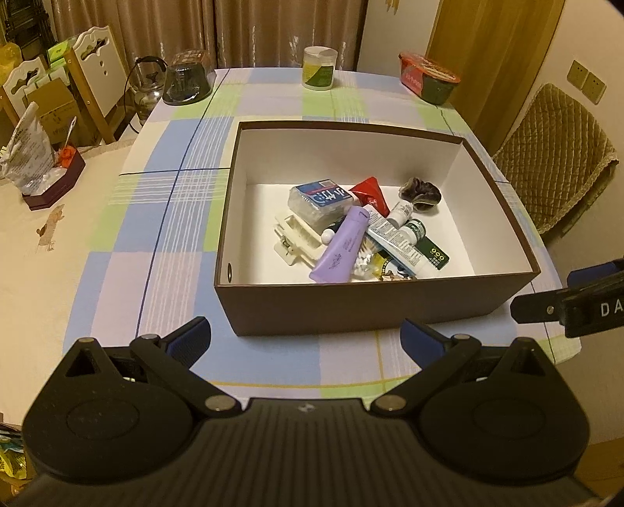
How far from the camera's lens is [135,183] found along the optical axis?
1.415 ft

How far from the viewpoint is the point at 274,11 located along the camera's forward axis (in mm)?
1151

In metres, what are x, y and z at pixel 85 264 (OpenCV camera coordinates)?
(-0.324, 0.020, 0.338)

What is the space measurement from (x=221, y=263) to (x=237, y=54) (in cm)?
162.4

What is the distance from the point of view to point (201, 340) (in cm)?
11.9

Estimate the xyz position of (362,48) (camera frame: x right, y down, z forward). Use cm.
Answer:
(30.0, -111.7, 130.7)

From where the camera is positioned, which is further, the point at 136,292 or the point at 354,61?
the point at 354,61

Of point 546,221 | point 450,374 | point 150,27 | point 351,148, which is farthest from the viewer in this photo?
point 150,27

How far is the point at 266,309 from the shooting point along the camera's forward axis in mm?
253

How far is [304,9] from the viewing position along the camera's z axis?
1145 mm

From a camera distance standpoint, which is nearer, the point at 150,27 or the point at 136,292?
the point at 136,292

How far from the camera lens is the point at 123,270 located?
1.111ft

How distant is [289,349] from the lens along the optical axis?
0.995 feet

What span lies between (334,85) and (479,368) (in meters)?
0.751

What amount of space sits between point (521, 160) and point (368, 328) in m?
0.968

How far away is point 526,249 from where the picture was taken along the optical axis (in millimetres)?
270

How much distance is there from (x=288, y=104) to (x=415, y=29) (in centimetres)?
60.1

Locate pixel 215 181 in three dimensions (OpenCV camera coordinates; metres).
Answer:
(-0.147, -0.112, 0.444)

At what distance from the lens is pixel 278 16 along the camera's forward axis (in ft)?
3.880

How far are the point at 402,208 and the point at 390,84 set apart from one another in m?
0.522

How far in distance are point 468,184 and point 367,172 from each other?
15.9 centimetres

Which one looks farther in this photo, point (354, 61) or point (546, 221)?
point (354, 61)

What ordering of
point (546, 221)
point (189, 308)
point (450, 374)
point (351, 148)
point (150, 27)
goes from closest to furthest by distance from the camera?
1. point (450, 374)
2. point (189, 308)
3. point (351, 148)
4. point (546, 221)
5. point (150, 27)
